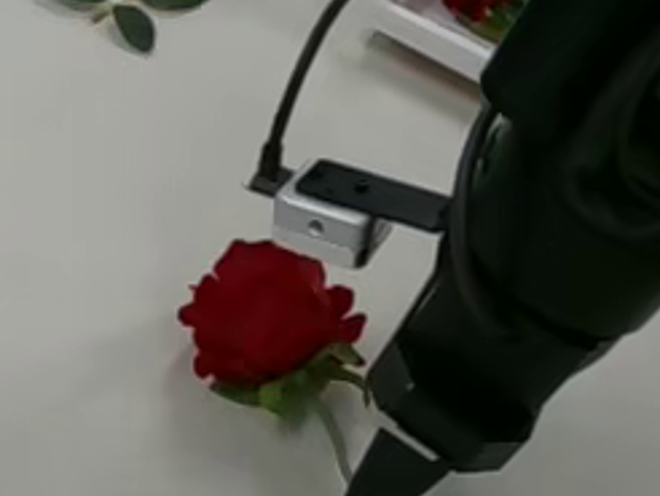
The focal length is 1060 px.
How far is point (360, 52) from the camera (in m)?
0.78
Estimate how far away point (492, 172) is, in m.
0.35
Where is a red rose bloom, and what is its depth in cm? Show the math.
Position in the image: (250, 315)
Edge pixels: (196, 341), (325, 276)
Size in pixels = √((325 - 196)² + (341 - 276)²) = 144 px
Real size ≈ 6.9 cm
Distance = focal length · real size / size in pixels = 1060 · 6.9 / 144 = 50.8 cm
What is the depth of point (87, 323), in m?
0.52
